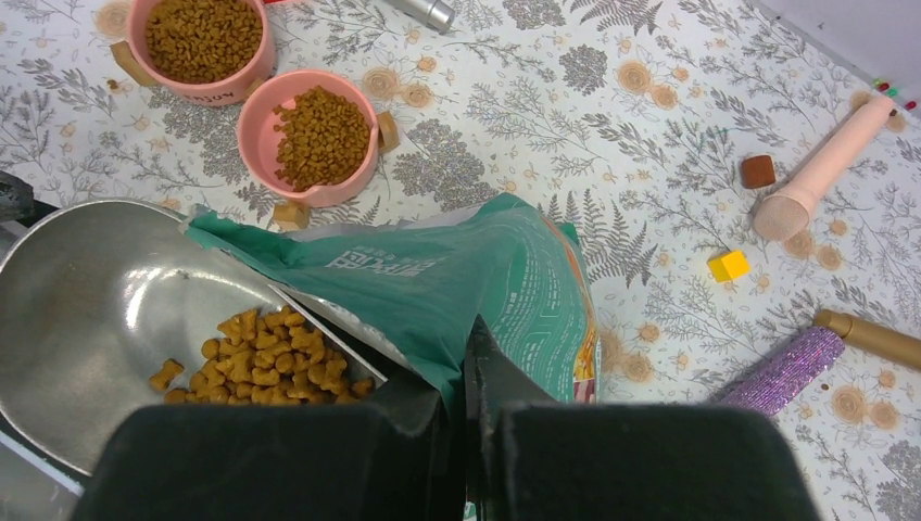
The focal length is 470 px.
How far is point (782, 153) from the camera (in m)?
0.543
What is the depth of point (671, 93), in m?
0.541
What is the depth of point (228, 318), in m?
0.160
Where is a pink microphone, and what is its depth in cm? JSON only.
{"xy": [787, 206], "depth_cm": 48.7}
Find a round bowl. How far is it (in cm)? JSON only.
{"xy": [257, 138], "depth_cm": 45.0}
